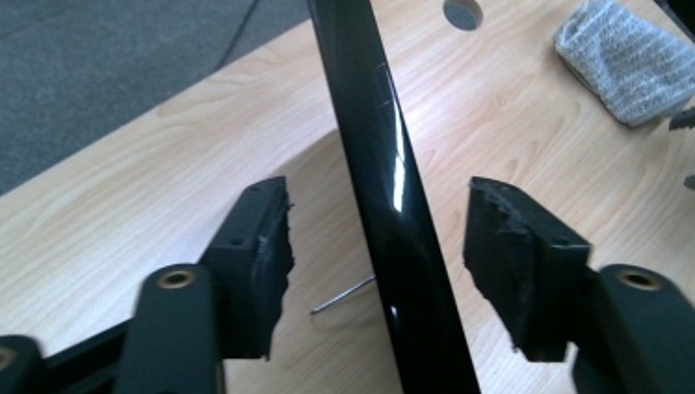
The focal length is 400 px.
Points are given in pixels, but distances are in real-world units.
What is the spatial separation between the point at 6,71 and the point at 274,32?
26.26 inches

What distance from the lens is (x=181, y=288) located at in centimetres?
6.8

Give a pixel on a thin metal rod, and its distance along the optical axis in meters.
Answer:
(344, 296), 0.351 meters

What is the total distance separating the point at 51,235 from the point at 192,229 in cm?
10.7

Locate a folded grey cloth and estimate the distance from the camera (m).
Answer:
[634,58], 0.432 m

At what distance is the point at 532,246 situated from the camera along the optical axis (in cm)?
7.6

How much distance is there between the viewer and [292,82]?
39.4 cm

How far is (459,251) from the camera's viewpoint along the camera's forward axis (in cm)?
39.0

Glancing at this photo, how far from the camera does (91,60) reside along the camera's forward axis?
101.0 centimetres

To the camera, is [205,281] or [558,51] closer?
[205,281]

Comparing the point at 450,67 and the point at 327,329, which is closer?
the point at 327,329

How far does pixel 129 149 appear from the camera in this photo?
344 millimetres

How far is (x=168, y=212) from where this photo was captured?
33.7cm

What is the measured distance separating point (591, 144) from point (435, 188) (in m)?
0.199

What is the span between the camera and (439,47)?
1.452 feet

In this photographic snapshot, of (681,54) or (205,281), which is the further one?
(681,54)

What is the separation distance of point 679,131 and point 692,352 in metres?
0.562

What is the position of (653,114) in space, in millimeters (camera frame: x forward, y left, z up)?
(437, -326, 88)

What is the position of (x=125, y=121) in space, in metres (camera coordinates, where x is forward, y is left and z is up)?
(0.989, 0.553, 0.187)
